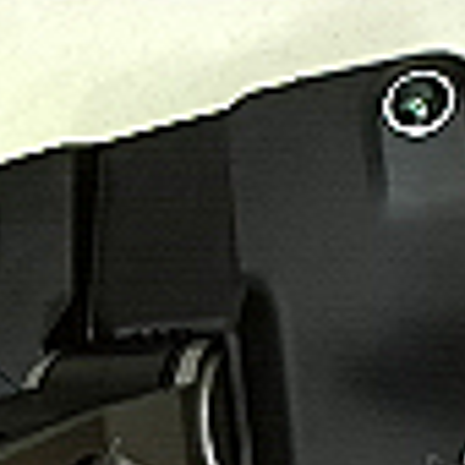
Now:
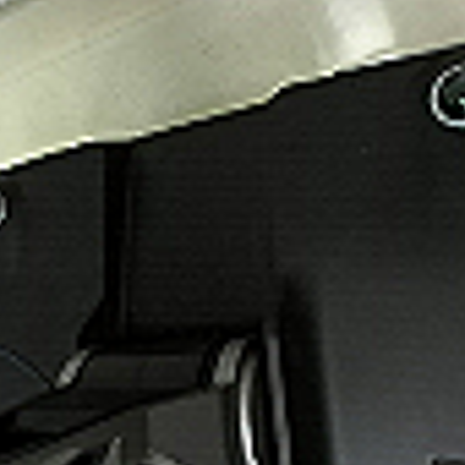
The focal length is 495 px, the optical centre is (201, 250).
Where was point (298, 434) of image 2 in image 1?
[260, 434]
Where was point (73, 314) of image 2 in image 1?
[41, 319]
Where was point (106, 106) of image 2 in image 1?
[77, 109]
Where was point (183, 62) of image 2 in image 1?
[153, 66]
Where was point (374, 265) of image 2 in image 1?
[332, 268]
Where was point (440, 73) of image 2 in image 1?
[393, 82]
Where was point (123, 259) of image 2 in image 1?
[90, 264]
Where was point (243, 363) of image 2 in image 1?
[204, 364]
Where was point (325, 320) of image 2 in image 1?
[286, 322]
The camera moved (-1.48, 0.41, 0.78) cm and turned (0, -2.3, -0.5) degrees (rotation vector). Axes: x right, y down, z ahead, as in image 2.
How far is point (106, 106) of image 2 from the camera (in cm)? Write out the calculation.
In image 1: (77, 109)
Lens distortion: small
With the camera's turn undone = (77, 109) rotated by (0, 2.3, 0.5) degrees = (99, 109)
Disparity in x = 99 − 106 = -7 px, too small to triangulate
Estimated depth ≈ 90.1 cm
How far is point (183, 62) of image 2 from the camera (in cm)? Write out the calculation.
In image 1: (153, 66)
Lens distortion: small
With the camera's turn undone = (153, 66) rotated by (0, 2.3, 0.5) degrees = (175, 66)
Disparity in x = 175 − 183 = -8 px, too small to triangulate
Estimated depth ≈ 84.3 cm
